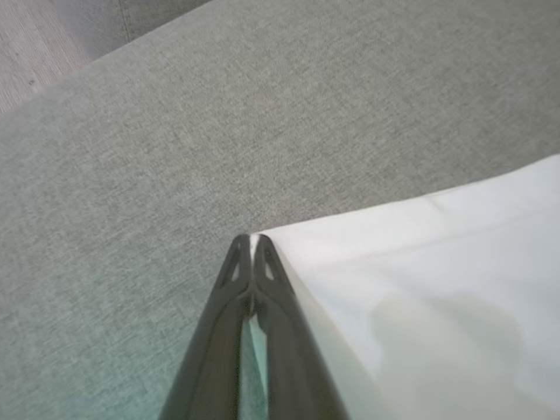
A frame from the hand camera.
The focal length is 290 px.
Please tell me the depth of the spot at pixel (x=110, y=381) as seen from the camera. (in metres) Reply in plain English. The camera is 0.079 m from the spot at pixel (x=110, y=381).
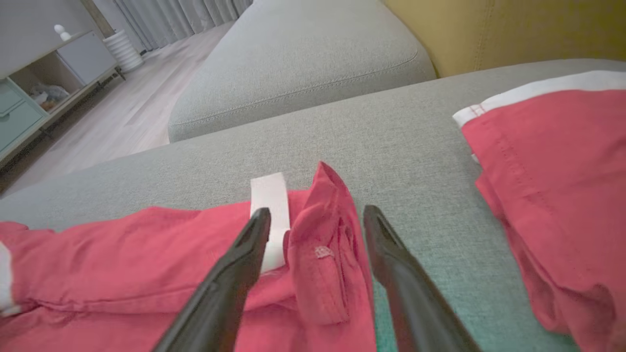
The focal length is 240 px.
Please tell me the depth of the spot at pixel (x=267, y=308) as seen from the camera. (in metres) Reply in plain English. The camera is 0.131 m from the spot at pixel (x=267, y=308).
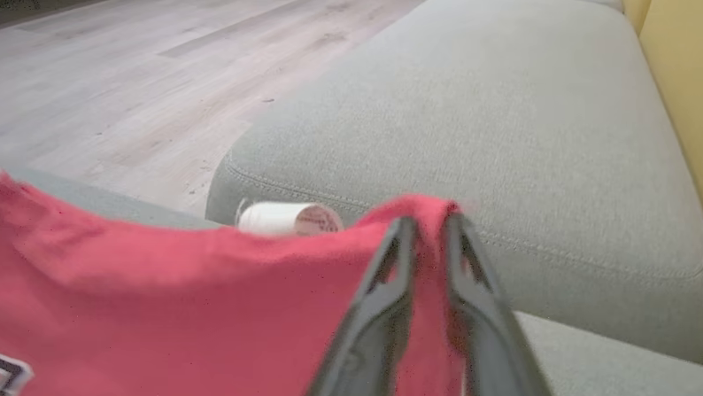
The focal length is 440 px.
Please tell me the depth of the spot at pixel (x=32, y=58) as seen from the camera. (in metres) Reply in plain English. The camera is 1.682 m from the spot at pixel (x=32, y=58).
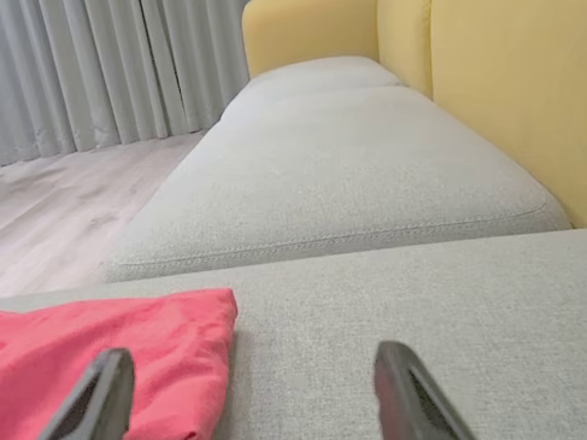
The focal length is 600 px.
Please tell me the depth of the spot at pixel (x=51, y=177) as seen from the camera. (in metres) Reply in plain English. The camera is 3.102 m from the spot at pixel (x=51, y=177).
